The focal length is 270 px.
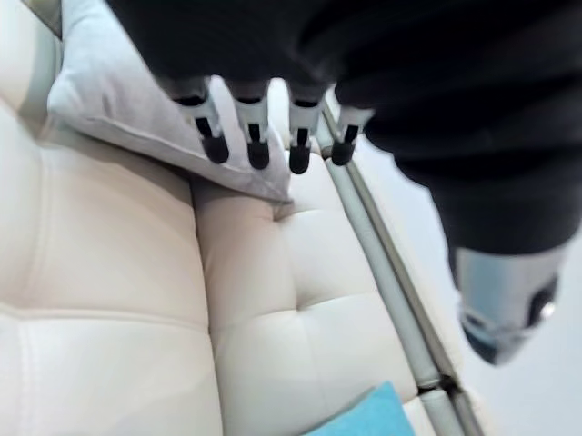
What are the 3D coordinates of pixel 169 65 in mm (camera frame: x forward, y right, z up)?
(76, -35, 44)

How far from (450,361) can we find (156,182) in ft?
1.885

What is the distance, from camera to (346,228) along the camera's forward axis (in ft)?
1.944

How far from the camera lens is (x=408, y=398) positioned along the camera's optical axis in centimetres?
42.8

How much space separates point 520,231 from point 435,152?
0.037 metres

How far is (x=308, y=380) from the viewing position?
0.410 meters

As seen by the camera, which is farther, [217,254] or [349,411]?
[217,254]

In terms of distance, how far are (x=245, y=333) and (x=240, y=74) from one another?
41.9 cm

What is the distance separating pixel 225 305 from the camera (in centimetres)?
44.7

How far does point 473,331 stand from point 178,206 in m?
0.461

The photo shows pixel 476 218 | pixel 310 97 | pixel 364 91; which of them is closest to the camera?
pixel 364 91

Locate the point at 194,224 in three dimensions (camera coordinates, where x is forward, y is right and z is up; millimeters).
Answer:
(511, -193, 3)

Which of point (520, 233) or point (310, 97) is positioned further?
point (310, 97)

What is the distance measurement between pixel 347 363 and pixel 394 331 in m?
0.108

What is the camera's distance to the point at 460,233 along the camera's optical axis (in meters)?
0.091

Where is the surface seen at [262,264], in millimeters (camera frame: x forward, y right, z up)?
(495, -65, -69)

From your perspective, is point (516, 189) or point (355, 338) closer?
point (516, 189)

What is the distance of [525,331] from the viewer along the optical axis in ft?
0.382

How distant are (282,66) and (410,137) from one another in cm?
3.6

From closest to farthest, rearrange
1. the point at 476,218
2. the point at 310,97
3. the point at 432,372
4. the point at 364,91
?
1. the point at 364,91
2. the point at 476,218
3. the point at 310,97
4. the point at 432,372

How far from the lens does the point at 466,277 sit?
0.109 metres

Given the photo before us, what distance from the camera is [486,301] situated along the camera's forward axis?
111mm

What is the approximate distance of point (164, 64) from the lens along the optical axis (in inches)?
2.97
